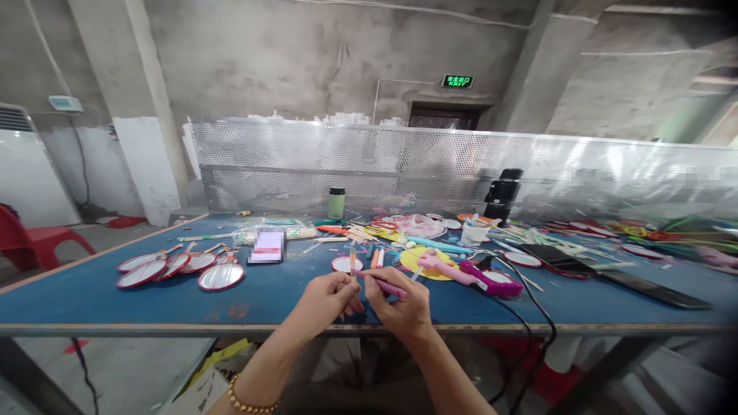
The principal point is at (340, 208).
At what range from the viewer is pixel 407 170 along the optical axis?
0.87 m

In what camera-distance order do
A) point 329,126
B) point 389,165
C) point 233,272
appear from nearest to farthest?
point 233,272
point 329,126
point 389,165

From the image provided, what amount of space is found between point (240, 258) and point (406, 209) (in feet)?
2.86

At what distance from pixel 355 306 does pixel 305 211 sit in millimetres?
659

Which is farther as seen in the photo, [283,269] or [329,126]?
[329,126]

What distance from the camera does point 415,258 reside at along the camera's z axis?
45.3 cm

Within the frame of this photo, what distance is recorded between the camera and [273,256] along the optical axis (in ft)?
1.38

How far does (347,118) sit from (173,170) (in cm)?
242.3

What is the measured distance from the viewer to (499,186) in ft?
2.49

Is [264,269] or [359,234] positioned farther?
[359,234]

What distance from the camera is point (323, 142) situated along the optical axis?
76.7cm

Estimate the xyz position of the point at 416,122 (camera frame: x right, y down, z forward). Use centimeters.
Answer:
(99.3, -149.7, 235.0)

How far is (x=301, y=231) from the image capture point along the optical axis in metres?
0.58

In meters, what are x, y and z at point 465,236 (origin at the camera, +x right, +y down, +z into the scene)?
(0.400, 0.119, 0.577)

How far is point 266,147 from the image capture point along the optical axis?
726 millimetres

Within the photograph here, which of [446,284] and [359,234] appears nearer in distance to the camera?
[446,284]

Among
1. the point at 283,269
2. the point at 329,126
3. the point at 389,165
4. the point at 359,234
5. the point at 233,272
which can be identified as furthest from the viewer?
the point at 389,165

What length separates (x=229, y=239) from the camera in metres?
0.54

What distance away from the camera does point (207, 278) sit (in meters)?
0.34

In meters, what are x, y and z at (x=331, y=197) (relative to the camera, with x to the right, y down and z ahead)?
(-0.039, -0.063, 0.759)

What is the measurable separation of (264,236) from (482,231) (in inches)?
25.75

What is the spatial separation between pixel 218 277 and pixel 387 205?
0.87 meters

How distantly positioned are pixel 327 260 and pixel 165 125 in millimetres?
2829
